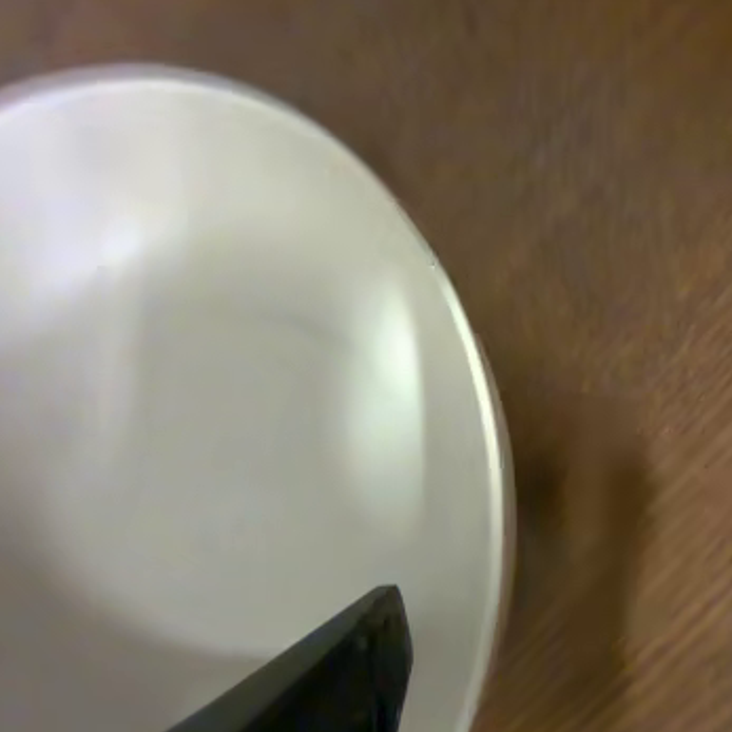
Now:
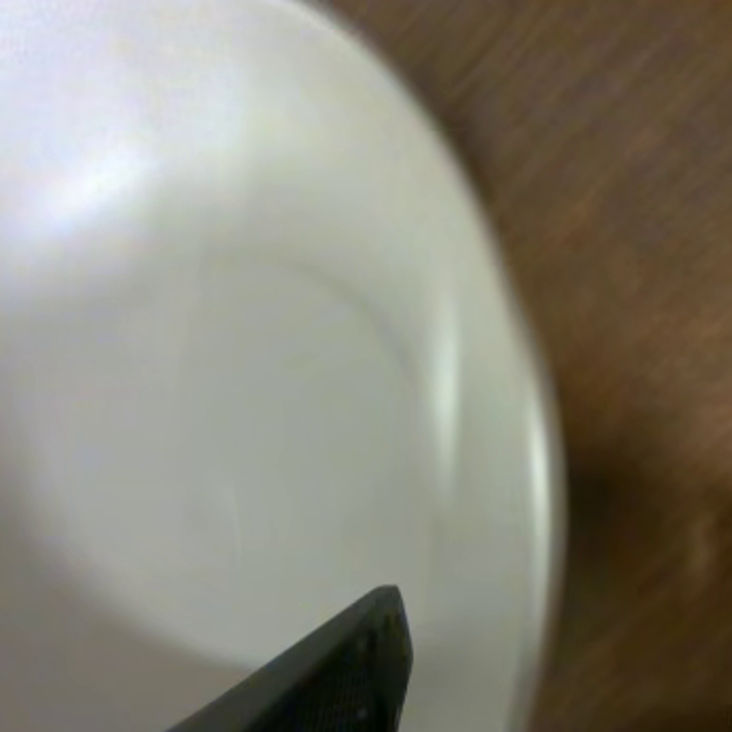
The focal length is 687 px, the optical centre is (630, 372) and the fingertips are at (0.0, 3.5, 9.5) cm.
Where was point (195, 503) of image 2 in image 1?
[185, 514]
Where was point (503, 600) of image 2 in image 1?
[463, 586]
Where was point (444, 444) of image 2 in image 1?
[409, 441]
